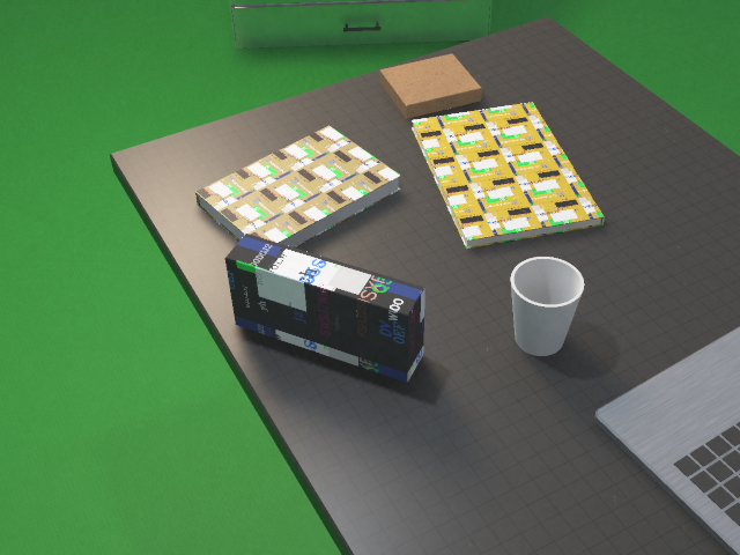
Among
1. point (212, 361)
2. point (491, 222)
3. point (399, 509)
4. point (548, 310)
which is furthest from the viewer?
point (212, 361)

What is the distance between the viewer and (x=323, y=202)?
1107 mm

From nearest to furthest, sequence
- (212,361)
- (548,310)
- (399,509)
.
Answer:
(399,509) → (548,310) → (212,361)

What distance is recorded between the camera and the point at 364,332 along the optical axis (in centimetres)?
92.3

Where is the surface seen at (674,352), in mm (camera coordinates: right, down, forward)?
(292, 71, 967)

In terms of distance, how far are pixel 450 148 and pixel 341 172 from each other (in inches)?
5.42

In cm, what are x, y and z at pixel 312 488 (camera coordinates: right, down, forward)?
(-4.9, 18.0, 86.4)

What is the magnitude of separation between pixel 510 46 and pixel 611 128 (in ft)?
0.72

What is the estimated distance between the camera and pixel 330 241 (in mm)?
1092

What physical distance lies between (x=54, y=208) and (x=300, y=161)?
1632mm

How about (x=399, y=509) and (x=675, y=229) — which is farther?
(x=675, y=229)

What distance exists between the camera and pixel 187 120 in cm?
289.3

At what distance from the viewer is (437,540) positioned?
824 mm

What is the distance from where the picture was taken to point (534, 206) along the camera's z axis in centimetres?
110.9

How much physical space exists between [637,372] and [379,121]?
0.48 metres

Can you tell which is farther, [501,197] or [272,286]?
[501,197]

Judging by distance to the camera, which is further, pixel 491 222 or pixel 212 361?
pixel 212 361

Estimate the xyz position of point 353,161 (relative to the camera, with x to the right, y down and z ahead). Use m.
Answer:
(-0.019, -0.133, 1.161)

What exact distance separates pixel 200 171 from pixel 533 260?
437mm

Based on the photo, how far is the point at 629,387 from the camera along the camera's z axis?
3.072 feet

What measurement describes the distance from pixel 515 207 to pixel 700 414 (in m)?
0.32

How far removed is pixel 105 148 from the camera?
2.80m

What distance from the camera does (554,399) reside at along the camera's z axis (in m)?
0.93
